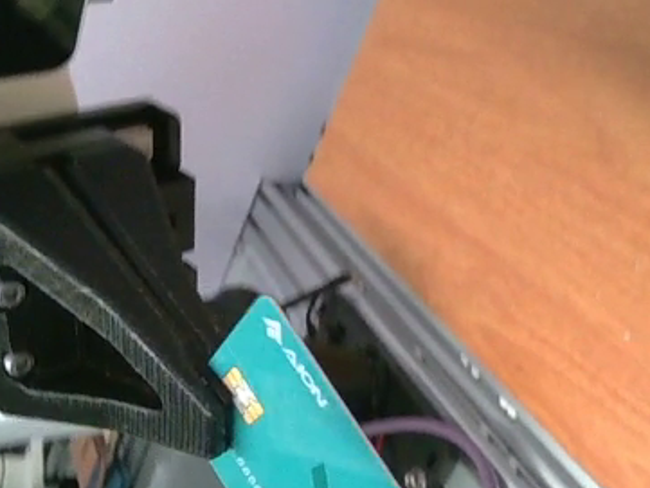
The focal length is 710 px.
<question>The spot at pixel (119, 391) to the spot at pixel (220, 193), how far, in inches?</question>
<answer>23.1</answer>
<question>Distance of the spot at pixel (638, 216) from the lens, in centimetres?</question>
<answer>35.2</answer>
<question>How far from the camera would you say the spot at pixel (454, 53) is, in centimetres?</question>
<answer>51.3</answer>
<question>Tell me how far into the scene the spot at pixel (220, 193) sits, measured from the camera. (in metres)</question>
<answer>0.741</answer>
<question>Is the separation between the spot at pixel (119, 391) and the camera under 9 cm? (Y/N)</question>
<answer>N</answer>
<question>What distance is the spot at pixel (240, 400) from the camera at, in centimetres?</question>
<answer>13.8</answer>
